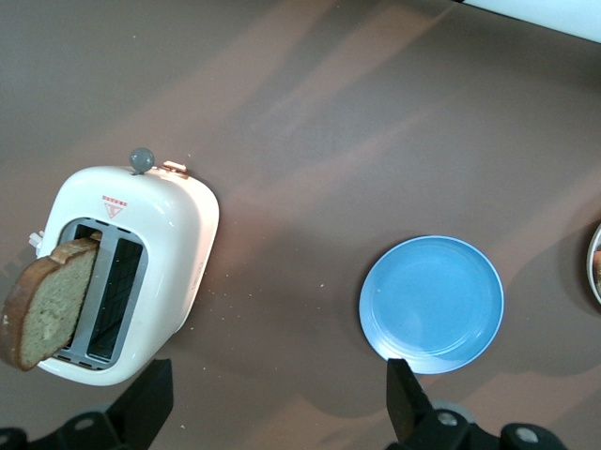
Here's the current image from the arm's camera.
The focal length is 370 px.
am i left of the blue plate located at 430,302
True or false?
True.
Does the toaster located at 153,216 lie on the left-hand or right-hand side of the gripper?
Left.
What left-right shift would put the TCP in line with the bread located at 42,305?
Left 208 mm.
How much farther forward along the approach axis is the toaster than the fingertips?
187 mm.
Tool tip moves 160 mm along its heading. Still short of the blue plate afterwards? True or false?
True.
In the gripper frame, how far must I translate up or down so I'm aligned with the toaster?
Up 58 mm.
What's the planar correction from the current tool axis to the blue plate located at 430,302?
Right 192 mm, down 75 mm.
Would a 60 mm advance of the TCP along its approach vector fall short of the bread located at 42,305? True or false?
True.
